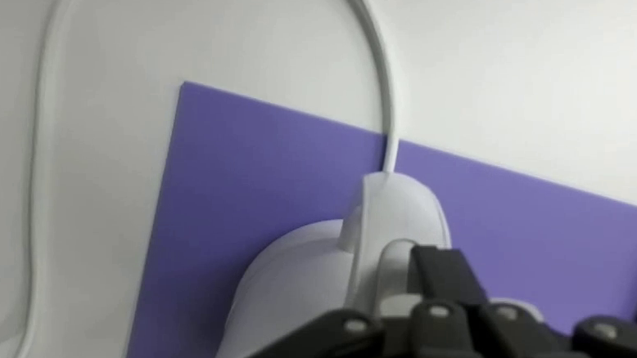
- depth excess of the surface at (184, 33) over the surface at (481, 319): 205 mm
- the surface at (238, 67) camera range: 332 mm
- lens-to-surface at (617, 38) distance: 319 mm
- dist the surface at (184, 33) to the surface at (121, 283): 154 mm
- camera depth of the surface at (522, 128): 331 mm
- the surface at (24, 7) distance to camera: 331 mm
